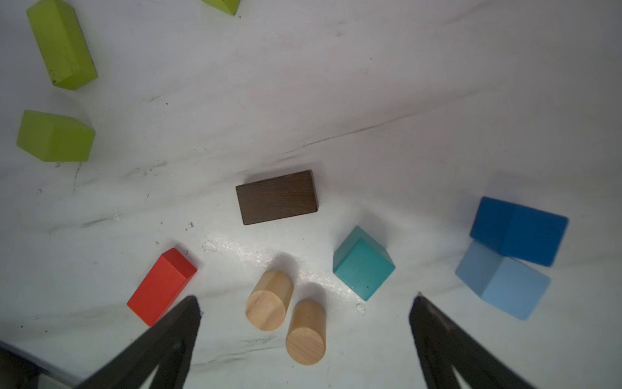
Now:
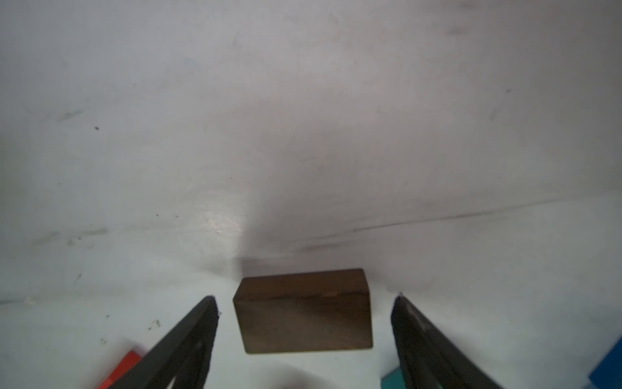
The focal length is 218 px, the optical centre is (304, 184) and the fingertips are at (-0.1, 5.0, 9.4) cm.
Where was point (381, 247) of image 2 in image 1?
[320, 155]
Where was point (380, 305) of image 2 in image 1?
[323, 195]
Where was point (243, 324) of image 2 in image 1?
[241, 203]
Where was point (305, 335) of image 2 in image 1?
[276, 205]
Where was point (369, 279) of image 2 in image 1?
[316, 176]
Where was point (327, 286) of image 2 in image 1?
[288, 175]
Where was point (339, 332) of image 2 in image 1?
[296, 201]
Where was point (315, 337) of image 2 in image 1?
[282, 206]
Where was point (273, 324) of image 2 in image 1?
[258, 200]
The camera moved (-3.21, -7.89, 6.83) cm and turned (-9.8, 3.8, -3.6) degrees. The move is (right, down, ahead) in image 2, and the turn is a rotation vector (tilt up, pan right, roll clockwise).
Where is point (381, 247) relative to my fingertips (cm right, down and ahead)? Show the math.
In image 1: (320, 155)
Lens distortion: small
Corrected for the turn = (320, 155) rotated by (9.8, -3.8, 3.6) degrees = (309, 117)
Disparity in y = 117 − 247 = -130 px
Pixels from centre = 117 − 184 = -67 px
Depth = (focal length × move down − pixels from centre × move ahead) / disparity = (218 × (-7.89) − (-67) × 6.83) / (-130) = (-1720.02 − (-457.61)) / (-130) = -1262.41 / (-130) = 9.7 cm
Right of the camera ≈ 3.4 cm
Down from the camera ≈ 2.6 cm
From the fingertips = (right, down, depth) − fingertips = (3.4, 2.6, 9.7) − (-0.1, 5.0, 9.4) = (3.5, -2.4, 0.3) cm
Would closing now pinch that exact spot? no
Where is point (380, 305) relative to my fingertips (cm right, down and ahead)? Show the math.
In image 1: (323, 195)
Lens distortion: small
Corrected for the turn = (323, 195) rotated by (9.8, -3.8, 3.6) degrees = (309, 158)
Disparity in y = 158 − 305 = -147 px
Pixels from centre = 158 − 184 = -26 px
Depth = (focal length × move down − pixels from centre × move ahead) / disparity = (218 × (-7.89) − (-26) × 6.83) / (-147) = (-1720.02 − (-177.58)) / (-147) = -1542.44 / (-147) = 10.5 cm
Right of the camera ≈ 3.7 cm
Down from the camera ≈ 5.5 cm
From the fingertips = (right, down, depth) − fingertips = (3.7, 5.5, 10.5) − (-0.1, 5.0, 9.4) = (3.8, 0.5, 1.1) cm
Would closing now pinch that exact spot? maybe
